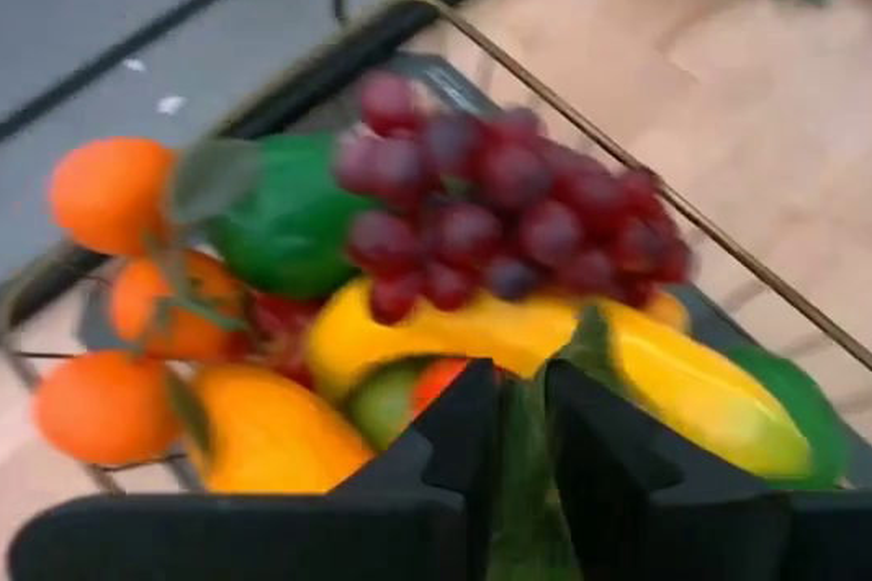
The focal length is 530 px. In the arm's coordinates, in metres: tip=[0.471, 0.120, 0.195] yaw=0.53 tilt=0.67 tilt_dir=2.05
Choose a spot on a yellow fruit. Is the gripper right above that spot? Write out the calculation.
Yellow fruit: at (483, 326)
Where the gripper would land: (478, 438)
Offset right in the image ≈ -0.004 m
Offset up in the image ≈ 0.029 m
Image right, in the arm's axes = (cos(yaw), sin(yaw)) = (cos(0.53), sin(0.53)) = (0.863, 0.506)
Image up, in the arm's axes = (-sin(yaw), cos(yaw)) = (-0.506, 0.863)
Move = offset right · image right + offset up · image up = -0.004 · (0.863, 0.506) + 0.029 · (-0.506, 0.863) = (-0.018, 0.023) m
New position = tip + move = (0.471, 0.120) + (-0.018, 0.023) = (0.453, 0.143) m
Length of the move = √((-0.018)² + 0.023²) = 0.029 m
Lined up (within 0.02 m)? 0.029 ≥ 0.02, so no
